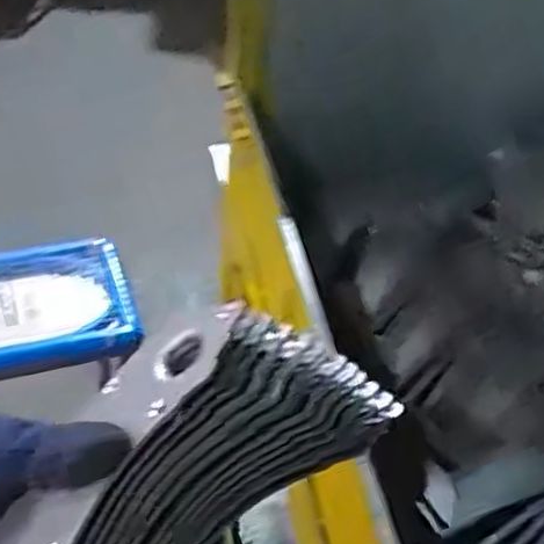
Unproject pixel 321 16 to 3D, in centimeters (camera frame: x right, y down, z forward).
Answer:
(6.3, -32.7, 103.7)

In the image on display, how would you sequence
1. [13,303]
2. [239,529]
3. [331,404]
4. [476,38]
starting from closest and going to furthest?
1. [331,404]
2. [476,38]
3. [13,303]
4. [239,529]

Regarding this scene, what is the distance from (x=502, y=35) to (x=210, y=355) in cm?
85.7

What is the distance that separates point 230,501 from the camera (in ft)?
1.185

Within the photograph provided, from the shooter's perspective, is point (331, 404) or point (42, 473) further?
point (331, 404)

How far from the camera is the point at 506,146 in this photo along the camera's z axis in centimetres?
113.5

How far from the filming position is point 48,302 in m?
1.183

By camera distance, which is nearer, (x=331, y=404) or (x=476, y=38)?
(x=331, y=404)

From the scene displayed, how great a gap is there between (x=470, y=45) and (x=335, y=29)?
17.7 cm

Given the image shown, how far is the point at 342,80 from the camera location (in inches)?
43.73

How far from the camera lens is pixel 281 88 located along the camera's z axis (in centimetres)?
112.3

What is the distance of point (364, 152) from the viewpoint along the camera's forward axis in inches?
46.19

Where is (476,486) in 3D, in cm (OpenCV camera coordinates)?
(18.1, 19.2, 70.2)

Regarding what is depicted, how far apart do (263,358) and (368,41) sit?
0.799 m

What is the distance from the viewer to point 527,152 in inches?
44.33

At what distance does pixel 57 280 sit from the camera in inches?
47.01

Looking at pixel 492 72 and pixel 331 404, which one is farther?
pixel 492 72

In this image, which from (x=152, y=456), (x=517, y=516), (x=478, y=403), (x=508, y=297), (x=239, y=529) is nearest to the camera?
(x=152, y=456)

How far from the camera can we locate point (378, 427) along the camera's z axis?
404mm

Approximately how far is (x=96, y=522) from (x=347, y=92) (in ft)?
2.968

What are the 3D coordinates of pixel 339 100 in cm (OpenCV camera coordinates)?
(9.4, -24.1, 113.2)

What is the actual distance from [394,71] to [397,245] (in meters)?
0.266

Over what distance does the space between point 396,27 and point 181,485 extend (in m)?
0.838
